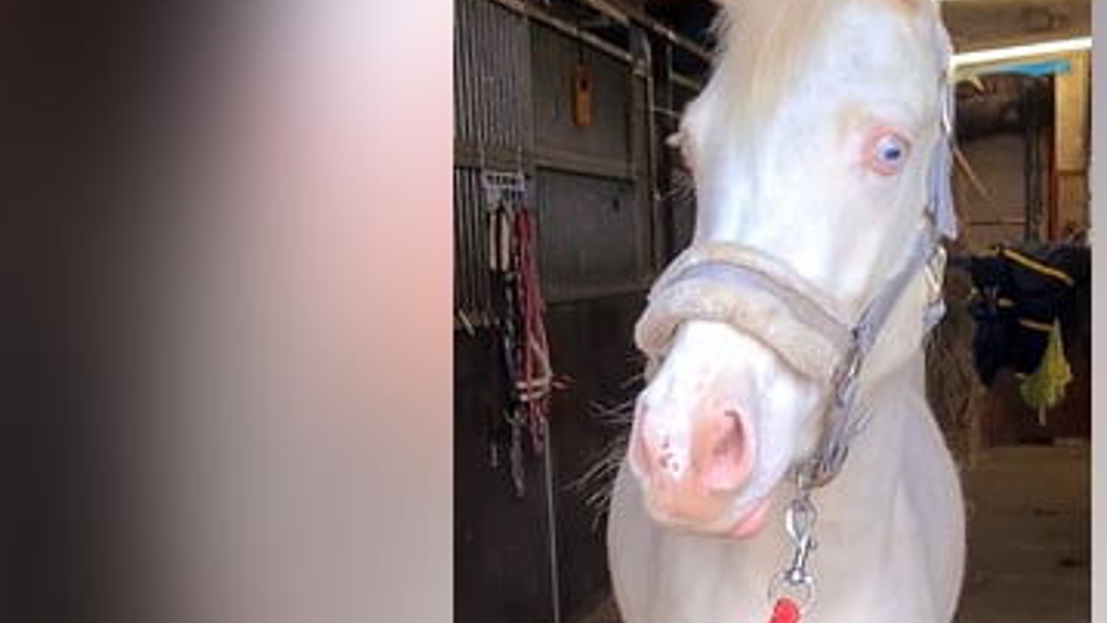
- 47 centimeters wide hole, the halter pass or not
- yes
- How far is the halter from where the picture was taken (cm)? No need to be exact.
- 187 centimeters
